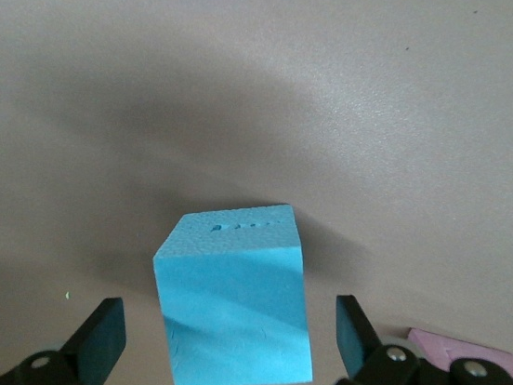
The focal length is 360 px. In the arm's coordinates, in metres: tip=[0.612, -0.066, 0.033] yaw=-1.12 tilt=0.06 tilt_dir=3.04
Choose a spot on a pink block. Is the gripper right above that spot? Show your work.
Pink block: pixel (441, 350)
Spot straight below the gripper: (231, 300)
Gap right in the picture ≈ 0.111 m
Gap up in the picture ≈ -0.042 m
Picture right, in the arm's axes = (cos(yaw), sin(yaw)) = (cos(-1.12), sin(-1.12)) = (0.436, -0.900)
Picture up, in the arm's axes = (-sin(yaw), cos(yaw)) = (0.900, 0.436)
Move = gap right × picture right + gap up × picture up = 0.111 × (0.436, -0.900) + (-0.042) × (0.900, 0.436) = (0.011, -0.118) m
Goal = tip + move = (0.612, -0.066) + (0.011, -0.118) = (0.623, -0.184) m
Length of the move = √(0.011² + (-0.118)²) = 0.119 m
Lined up (within 0.02 m)? 0.119 ≥ 0.02, so no
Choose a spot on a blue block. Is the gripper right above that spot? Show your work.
Blue block: pixel (229, 265)
Spot straight below the gripper: (231, 300)
Gap right in the picture ≈ 0.002 m
Gap up in the picture ≈ 0.027 m
Picture right, in the arm's axes = (cos(yaw), sin(yaw)) = (cos(-1.12), sin(-1.12)) = (0.436, -0.900)
Picture up, in the arm's axes = (-sin(yaw), cos(yaw)) = (0.900, 0.436)
Move = gap right × picture right + gap up × picture up = 0.002 × (0.436, -0.900) + 0.027 × (0.900, 0.436) = (0.025, 0.010) m
Goal = tip + move = (0.612, -0.066) + (0.025, 0.010) = (0.637, -0.056) m
Length of the move = √(0.025² + 0.010²) = 0.027 m
Lined up (within 0.02 m)? 0.027 ≥ 0.02, so no
